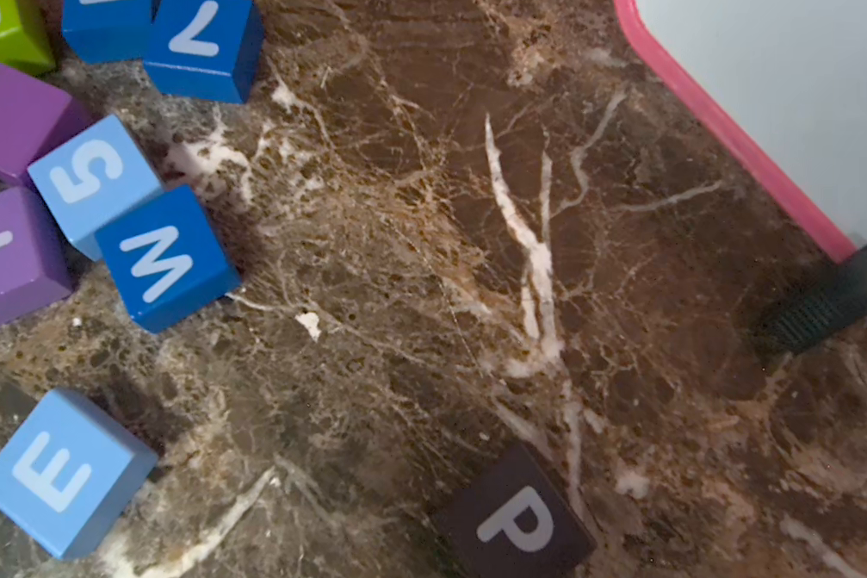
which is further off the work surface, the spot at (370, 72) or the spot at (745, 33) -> spot at (745, 33)
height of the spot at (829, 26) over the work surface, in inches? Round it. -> 2
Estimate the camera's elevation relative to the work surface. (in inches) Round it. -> 7
